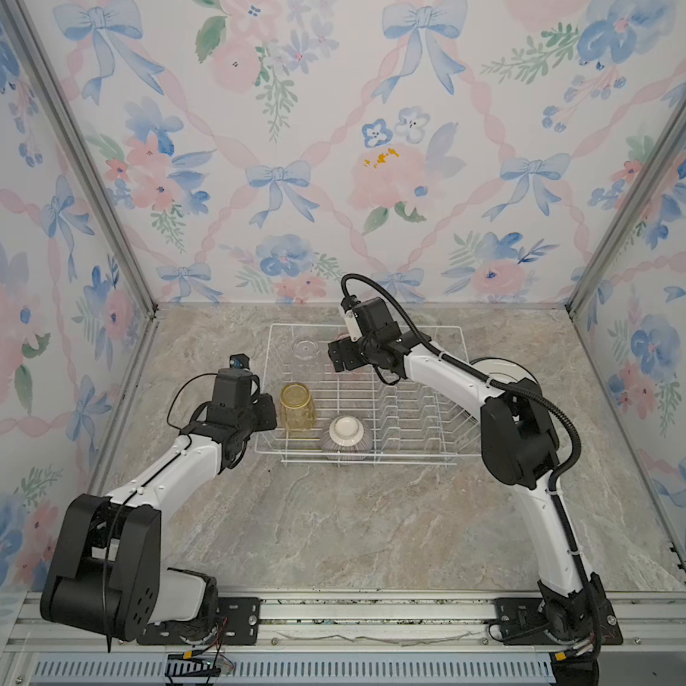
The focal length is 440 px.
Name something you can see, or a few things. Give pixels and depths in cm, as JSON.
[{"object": "yellow glass cup", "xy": [298, 413], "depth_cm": 92.2}, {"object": "clear glass cup", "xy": [304, 344], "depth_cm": 100.6}]
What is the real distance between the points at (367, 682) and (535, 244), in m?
1.006
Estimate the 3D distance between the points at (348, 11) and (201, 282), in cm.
70.6
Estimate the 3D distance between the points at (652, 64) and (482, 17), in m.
0.331
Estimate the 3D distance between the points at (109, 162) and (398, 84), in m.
0.619
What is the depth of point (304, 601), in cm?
78.5
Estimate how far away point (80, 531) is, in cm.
44.0
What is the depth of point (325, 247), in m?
1.129
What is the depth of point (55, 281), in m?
0.863
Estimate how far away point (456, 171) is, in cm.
97.1
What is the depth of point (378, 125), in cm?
90.3
